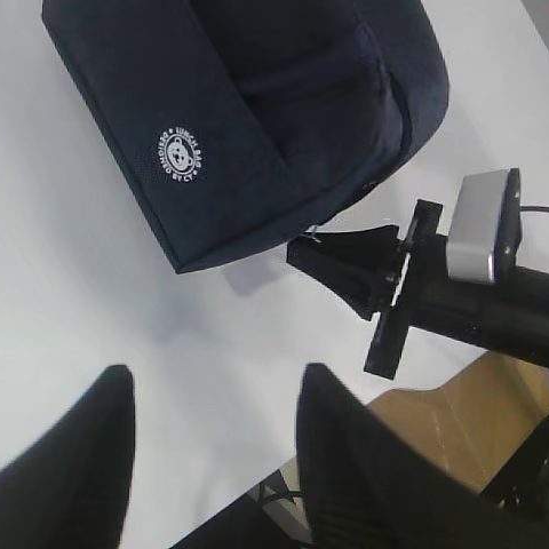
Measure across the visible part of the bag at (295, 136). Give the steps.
Real size ≈ 23.1 cm
Endpoints: (104, 136), (430, 136)
Size in pixels = 430 - 104 = 326 px
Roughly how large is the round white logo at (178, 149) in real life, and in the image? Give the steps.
Real size ≈ 3.7 cm
Endpoints: (171, 128), (189, 181)
Size in pixels = √((189 - 171)² + (181 - 128)²) = 56 px
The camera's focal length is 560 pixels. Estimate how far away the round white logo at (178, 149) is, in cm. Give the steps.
Distance from the camera = focal length × real size / size in pixels = 560 × 3.7 / 56 = 37.0 cm
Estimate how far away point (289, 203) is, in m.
0.350
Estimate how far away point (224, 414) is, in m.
0.416
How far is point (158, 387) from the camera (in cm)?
40.0
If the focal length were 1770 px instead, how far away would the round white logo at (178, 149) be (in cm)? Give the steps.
Distance from the camera = focal length × real size / size in pixels = 1770 × 3.7 / 56 = 116.9 cm
